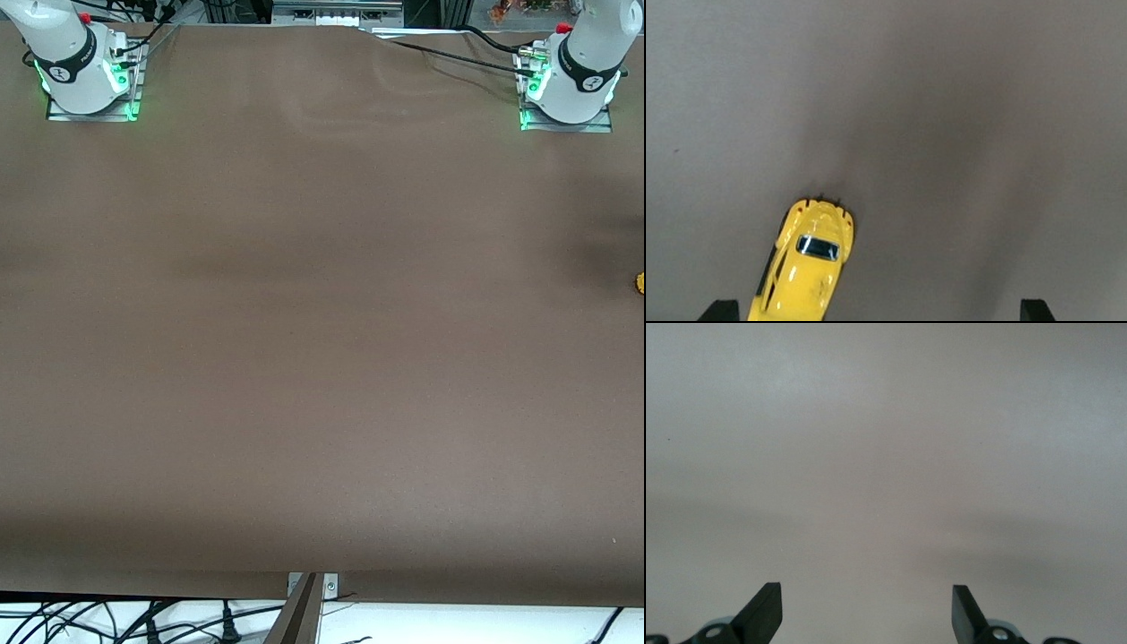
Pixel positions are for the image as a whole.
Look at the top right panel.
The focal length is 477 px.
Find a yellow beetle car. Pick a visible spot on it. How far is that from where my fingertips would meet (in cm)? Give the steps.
Where the fingertips would meet: at (881, 308), depth ≈ 16.4 cm
Yellow beetle car: at (800, 279), depth ≈ 28.7 cm
Ahead = object depth − fingertip depth = 28.7 − 16.4 = 12.3 cm
Right of the fingertips ≈ -5.7 cm
Down from the fingertips ≈ 2.9 cm
Distance = √(ahead² + right² + down²) = √(12.3² + (-5.7)² + 2.9²) = 13.9 cm
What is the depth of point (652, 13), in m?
0.27
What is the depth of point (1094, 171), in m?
0.36
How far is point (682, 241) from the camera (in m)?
0.30
